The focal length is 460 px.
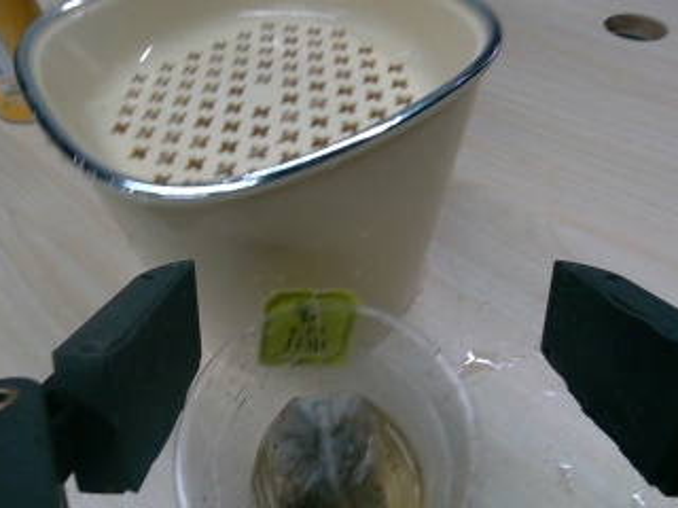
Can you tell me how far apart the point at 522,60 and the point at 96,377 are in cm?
40.1

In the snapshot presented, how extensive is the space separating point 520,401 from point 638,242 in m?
0.122

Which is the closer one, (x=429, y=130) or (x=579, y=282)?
(x=579, y=282)

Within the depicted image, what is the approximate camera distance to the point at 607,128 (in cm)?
31.7

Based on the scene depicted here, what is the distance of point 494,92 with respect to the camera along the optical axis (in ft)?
1.143

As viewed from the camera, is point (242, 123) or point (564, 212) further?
point (564, 212)

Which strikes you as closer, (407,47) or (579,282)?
(579,282)

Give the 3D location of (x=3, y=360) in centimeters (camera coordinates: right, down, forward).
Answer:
(-16.6, 5.3, 22.3)

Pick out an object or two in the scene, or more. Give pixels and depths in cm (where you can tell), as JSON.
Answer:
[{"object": "green tag", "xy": [308, 324], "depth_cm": 13.3}, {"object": "cream container", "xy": [306, 212], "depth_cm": 12.7}, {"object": "wet tea bag", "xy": [331, 454], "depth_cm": 14.6}, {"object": "cup", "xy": [433, 390]}]

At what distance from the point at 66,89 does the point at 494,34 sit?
0.146 meters

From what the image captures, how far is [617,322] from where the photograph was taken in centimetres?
7.6

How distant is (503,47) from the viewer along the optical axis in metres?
0.388

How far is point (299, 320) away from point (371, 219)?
0.038 m

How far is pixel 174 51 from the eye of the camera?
197 mm

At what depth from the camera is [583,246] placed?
0.255m

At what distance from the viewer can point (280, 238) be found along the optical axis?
0.133m

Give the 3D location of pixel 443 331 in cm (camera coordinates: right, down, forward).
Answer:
(5.1, 3.8, 22.7)

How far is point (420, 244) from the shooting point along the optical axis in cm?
18.7
